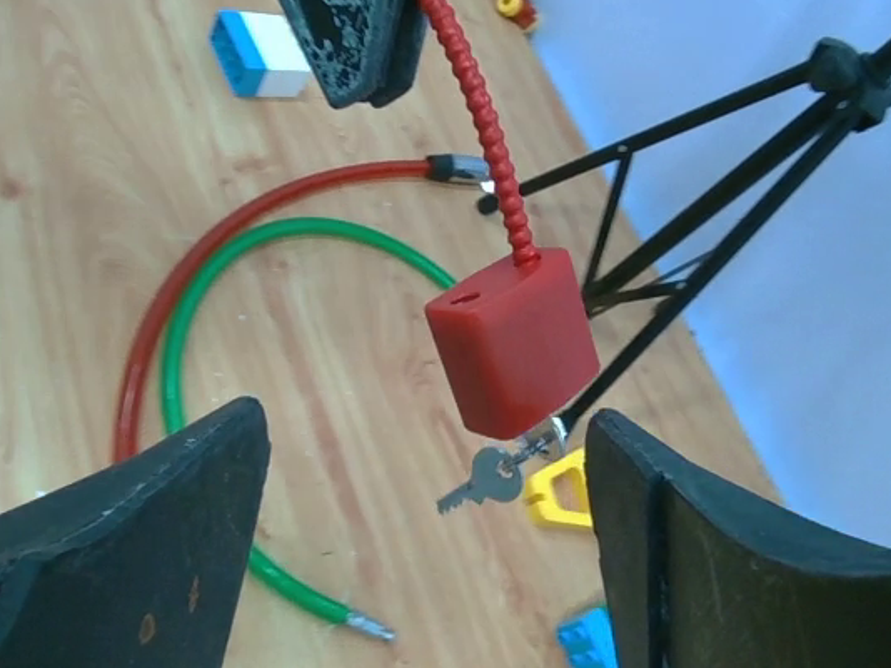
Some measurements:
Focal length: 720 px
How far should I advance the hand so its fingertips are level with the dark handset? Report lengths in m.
No dark handset in view

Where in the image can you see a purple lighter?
Purple lighter not visible

